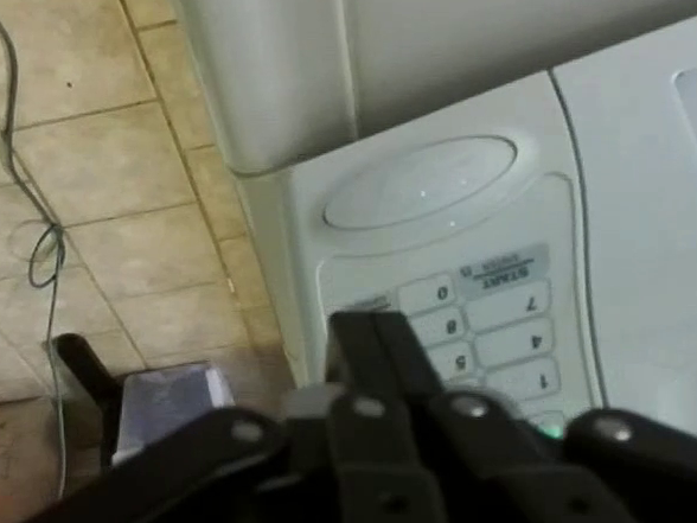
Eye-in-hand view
the large oval button at (422, 182) distance to camera - 28.8 cm
which farther the surface at (328, 106) or the keypad at (512, 324) - the surface at (328, 106)
the START key at (502, 272) z-depth - 26.7 cm
farther from camera (the surface at (85, 40) vs the surface at (12, 179)) - the surface at (12, 179)
camera range to the surface at (529, 482) - 10.6 cm
